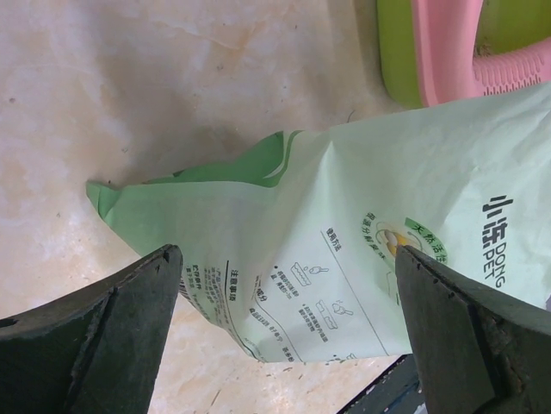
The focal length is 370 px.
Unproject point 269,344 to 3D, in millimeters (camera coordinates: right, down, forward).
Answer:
(-3, 82, 222)

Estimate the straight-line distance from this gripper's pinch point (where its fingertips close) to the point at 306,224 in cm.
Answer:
3.8

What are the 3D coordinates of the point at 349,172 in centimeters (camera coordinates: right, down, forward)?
(3.6, -1.6, 17.7)

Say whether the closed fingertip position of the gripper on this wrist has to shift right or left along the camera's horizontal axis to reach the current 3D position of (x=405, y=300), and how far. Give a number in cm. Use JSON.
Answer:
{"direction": "right", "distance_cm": 4.3}

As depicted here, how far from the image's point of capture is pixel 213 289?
22.1cm

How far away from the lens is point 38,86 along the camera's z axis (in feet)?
0.79

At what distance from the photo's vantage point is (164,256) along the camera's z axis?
131 millimetres

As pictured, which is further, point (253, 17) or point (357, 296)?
point (253, 17)

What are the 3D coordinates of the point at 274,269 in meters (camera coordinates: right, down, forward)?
(-0.001, 0.032, 0.193)

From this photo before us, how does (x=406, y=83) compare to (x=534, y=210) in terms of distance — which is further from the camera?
(x=406, y=83)

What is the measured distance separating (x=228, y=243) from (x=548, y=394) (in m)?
0.17

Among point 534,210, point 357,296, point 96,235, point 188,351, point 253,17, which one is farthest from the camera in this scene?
point 188,351

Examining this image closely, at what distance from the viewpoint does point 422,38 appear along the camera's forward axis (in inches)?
12.39

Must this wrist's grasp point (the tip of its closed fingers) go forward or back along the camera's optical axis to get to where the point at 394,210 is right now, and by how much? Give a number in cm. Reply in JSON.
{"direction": "forward", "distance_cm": 2.0}

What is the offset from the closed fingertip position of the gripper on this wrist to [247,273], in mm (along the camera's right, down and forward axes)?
(-20, 17, 56)

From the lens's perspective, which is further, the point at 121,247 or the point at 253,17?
the point at 253,17

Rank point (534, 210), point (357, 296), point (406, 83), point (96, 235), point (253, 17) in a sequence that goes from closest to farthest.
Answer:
point (534, 210) < point (357, 296) < point (96, 235) < point (253, 17) < point (406, 83)

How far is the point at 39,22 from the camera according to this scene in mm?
235

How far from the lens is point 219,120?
314mm

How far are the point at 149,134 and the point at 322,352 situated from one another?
199mm

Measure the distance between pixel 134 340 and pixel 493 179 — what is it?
147 millimetres

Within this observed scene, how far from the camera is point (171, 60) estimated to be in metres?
0.28

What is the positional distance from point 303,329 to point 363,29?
31.5cm

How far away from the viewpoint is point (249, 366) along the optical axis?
38.3cm

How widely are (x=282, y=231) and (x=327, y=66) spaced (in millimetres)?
237

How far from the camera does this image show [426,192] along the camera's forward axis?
0.525 feet

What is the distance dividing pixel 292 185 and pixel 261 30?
191mm
